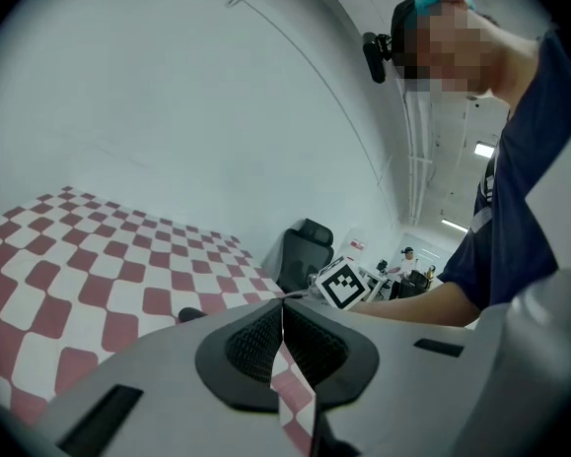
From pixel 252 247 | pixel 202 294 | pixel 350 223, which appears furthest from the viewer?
pixel 350 223

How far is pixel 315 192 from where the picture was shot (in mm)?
1243

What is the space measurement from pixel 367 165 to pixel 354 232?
33.92 inches

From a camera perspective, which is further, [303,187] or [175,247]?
[303,187]

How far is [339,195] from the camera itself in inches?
57.55

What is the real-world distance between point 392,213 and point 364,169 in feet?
5.95

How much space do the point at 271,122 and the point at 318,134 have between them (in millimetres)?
417

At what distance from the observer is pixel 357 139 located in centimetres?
130.9

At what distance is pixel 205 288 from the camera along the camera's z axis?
0.39 metres

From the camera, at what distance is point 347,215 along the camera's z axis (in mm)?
1699

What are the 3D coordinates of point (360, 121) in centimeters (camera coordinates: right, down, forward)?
(77.6, -109.6, 123.4)

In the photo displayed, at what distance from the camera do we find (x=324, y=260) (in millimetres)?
1296

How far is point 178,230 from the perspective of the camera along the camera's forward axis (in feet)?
2.05

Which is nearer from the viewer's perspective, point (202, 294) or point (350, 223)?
point (202, 294)

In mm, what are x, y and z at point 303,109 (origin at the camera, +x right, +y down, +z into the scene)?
(129, -837, 873)

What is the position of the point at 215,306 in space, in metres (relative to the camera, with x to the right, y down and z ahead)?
(-0.183, 0.208, 0.344)

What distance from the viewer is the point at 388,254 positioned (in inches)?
144.83

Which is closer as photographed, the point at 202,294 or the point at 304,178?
the point at 202,294

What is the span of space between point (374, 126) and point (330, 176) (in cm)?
95.5

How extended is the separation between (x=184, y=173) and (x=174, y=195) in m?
0.12

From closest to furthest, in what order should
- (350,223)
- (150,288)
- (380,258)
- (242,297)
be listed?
(150,288) → (242,297) → (350,223) → (380,258)

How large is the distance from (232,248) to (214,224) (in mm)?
209

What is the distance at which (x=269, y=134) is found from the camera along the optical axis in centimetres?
82.3
